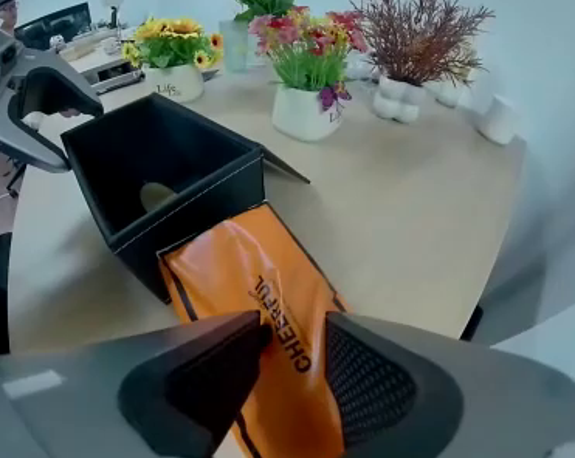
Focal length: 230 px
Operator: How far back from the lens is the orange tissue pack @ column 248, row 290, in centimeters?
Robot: Roughly 12.8 centimeters.
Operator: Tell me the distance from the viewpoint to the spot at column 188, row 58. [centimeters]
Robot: The camera is 36.7 centimeters from the spot at column 188, row 58.
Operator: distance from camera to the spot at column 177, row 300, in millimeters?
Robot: About 137 millimeters.
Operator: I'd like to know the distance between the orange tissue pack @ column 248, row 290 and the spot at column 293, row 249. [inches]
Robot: roughly 1.3 inches
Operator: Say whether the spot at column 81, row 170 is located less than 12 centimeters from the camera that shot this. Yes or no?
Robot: No.
